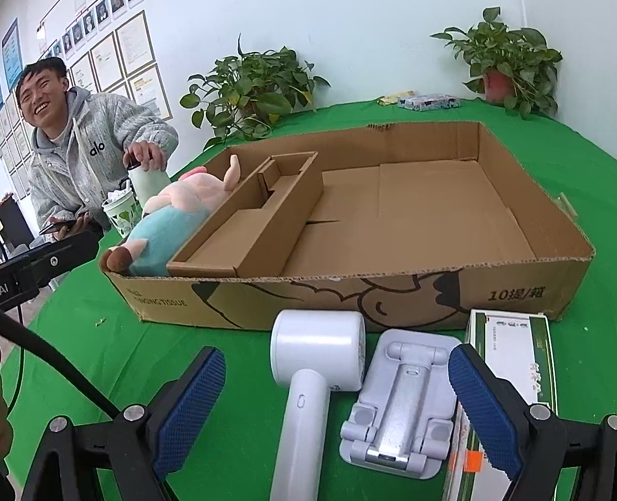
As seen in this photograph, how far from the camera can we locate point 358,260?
330 millimetres

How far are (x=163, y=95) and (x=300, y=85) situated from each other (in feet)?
2.971

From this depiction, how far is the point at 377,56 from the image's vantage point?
44.98 inches

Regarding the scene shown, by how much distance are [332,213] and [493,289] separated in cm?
26.8

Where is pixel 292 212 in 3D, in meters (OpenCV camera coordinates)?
(-0.020, -0.047, 0.376)

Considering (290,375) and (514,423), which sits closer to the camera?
(514,423)

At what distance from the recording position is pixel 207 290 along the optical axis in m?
0.258

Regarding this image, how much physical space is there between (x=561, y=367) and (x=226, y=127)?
1.253 m

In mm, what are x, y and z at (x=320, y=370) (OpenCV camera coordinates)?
(7, 79, 193)

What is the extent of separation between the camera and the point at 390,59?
1133 millimetres

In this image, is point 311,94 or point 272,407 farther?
point 311,94

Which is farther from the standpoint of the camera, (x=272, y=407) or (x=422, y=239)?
(x=422, y=239)

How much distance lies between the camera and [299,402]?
178 millimetres

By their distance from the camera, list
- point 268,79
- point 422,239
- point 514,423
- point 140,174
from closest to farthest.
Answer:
point 514,423 → point 422,239 → point 140,174 → point 268,79

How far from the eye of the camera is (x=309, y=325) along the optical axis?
8.16 inches

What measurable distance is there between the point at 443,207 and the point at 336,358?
28.2 cm

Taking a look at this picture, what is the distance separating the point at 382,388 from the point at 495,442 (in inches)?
5.62

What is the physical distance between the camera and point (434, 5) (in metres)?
0.919

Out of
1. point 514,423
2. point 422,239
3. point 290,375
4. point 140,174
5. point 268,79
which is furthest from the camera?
point 268,79

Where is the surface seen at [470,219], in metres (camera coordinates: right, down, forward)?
(0.203, -0.041, 0.347)

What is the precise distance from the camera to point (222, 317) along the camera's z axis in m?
0.282

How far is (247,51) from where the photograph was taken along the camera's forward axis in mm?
1267

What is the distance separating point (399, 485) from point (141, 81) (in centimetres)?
209.4
